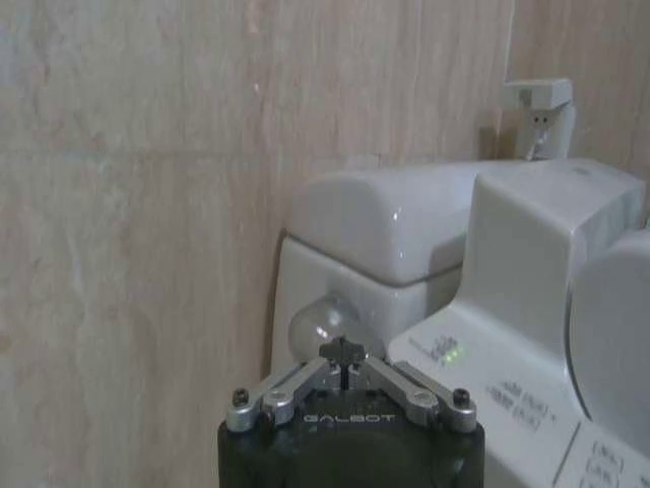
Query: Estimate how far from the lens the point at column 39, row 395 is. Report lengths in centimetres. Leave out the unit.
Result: 25
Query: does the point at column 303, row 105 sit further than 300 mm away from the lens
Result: Yes
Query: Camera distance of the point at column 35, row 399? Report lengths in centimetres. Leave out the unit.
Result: 25
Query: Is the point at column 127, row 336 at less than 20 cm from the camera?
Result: No
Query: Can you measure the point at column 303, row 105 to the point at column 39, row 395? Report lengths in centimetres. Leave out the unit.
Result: 32
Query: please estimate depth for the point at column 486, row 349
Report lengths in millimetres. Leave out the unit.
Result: 210
